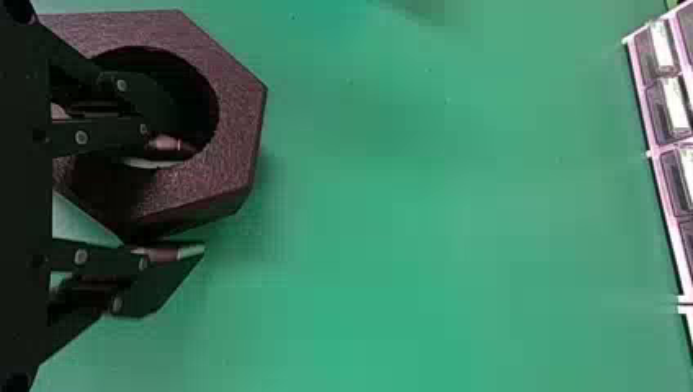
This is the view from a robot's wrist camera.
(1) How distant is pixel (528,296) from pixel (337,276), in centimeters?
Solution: ~15.9 centimeters
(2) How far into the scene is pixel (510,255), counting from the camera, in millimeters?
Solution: ~270 millimeters
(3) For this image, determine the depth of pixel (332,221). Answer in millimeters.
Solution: ~213 millimeters
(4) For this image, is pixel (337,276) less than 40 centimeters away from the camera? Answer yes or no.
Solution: yes
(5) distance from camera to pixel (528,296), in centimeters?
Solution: ~26.8 centimeters
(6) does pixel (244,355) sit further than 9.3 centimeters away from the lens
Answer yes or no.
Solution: yes
